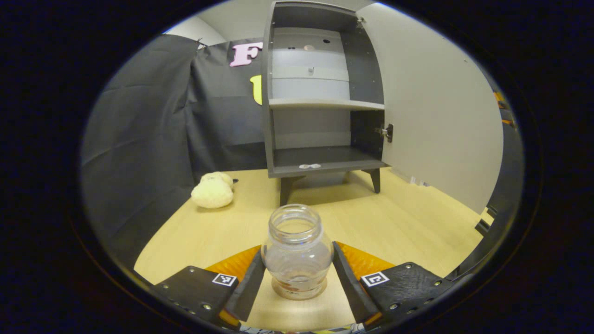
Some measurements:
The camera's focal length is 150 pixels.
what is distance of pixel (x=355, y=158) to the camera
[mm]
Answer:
447 millimeters.
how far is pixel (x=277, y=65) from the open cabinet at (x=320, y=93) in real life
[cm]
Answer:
24.8 centimeters.
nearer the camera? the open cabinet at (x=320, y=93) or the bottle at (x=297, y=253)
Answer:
The bottle.
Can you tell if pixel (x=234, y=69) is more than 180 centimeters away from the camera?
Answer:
No.
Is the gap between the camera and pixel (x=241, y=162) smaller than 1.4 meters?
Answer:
Yes.
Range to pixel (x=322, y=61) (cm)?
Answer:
52.4 centimeters.
